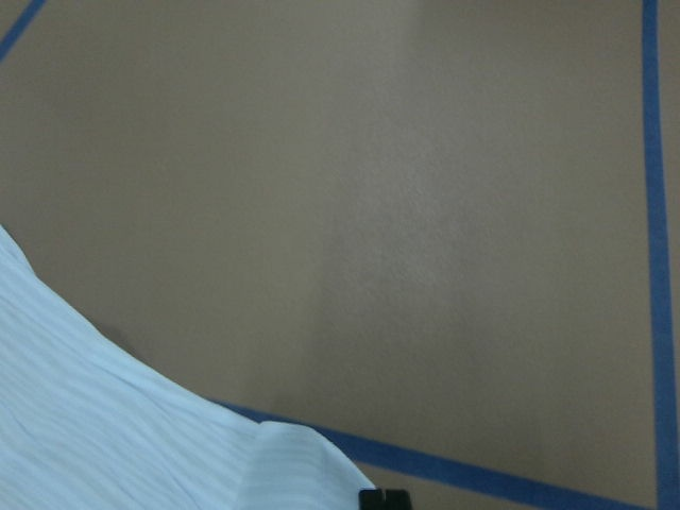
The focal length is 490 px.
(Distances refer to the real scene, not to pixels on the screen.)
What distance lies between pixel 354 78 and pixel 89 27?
177mm

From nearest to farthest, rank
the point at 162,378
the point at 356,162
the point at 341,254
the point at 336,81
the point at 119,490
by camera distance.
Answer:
1. the point at 119,490
2. the point at 162,378
3. the point at 341,254
4. the point at 356,162
5. the point at 336,81

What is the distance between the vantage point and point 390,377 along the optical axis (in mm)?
221

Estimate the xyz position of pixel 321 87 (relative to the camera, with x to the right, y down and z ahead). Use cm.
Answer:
(-1.2, -9.9, 29.5)

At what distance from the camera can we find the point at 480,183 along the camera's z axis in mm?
266

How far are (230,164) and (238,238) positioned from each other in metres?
0.047

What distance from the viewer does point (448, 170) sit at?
26.9 cm

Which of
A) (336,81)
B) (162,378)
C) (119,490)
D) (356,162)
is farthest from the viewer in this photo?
(336,81)

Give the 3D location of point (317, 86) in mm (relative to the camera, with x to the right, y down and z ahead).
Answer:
(-15, -100, 295)

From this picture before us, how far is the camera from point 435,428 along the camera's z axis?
0.696ft

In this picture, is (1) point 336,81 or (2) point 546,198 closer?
(2) point 546,198

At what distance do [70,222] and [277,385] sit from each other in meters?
0.140

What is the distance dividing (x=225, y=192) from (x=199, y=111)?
0.060 m

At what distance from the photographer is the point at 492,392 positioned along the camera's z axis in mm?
219

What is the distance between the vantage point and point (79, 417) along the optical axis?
21.2cm

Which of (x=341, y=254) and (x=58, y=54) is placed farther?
(x=58, y=54)

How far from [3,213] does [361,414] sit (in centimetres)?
21.2

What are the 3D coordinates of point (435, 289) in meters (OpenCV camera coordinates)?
(0.046, 0.018, 0.240)

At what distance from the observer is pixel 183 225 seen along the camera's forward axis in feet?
0.835

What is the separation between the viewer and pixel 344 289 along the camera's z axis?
0.240 m

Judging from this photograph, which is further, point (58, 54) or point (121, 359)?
point (58, 54)

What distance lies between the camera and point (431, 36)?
1.027 feet

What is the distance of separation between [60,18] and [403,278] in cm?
28.3
